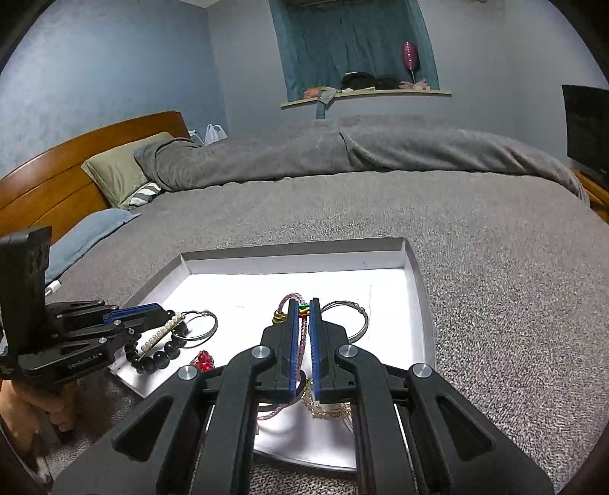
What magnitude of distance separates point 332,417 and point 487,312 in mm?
149

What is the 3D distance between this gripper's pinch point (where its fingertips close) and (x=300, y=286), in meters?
0.108

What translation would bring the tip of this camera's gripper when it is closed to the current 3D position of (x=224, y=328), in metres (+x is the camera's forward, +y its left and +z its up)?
(0.077, 0.074, -0.038)

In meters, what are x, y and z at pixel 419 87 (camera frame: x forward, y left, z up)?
(1.592, -1.097, 1.510)

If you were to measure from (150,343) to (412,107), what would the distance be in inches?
90.61

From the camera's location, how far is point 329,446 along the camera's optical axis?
9.9cm

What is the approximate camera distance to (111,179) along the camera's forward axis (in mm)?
907

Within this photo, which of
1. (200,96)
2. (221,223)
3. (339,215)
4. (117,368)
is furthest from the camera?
(200,96)

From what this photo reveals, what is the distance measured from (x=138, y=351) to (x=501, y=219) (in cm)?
49.8

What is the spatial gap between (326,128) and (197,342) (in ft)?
3.548

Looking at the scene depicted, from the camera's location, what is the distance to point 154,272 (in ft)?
1.136

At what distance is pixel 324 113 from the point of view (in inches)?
76.29

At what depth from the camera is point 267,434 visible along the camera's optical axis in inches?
4.40

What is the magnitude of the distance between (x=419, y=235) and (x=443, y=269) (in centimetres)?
7.6

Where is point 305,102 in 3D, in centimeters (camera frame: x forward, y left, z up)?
(191.3, -3.4, 139.6)

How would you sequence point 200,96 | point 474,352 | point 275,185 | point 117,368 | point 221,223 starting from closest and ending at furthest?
point 474,352 < point 117,368 < point 221,223 < point 275,185 < point 200,96

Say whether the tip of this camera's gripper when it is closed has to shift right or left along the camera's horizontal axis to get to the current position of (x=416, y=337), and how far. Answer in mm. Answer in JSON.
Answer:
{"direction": "right", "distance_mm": 78}

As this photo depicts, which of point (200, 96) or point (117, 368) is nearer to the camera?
point (117, 368)

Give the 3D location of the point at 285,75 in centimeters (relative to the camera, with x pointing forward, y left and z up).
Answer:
(181.1, 15.6, 167.5)

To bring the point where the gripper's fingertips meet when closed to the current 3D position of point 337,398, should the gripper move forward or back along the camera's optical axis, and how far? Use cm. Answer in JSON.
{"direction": "back", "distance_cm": 6.2}

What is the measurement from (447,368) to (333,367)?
10.7 centimetres

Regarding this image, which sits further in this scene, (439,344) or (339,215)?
(339,215)

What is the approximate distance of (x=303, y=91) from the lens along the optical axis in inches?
76.27

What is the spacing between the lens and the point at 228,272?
28.8 centimetres

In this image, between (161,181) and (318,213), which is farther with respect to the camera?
(161,181)

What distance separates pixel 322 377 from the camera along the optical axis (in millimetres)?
71

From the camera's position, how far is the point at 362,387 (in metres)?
0.061
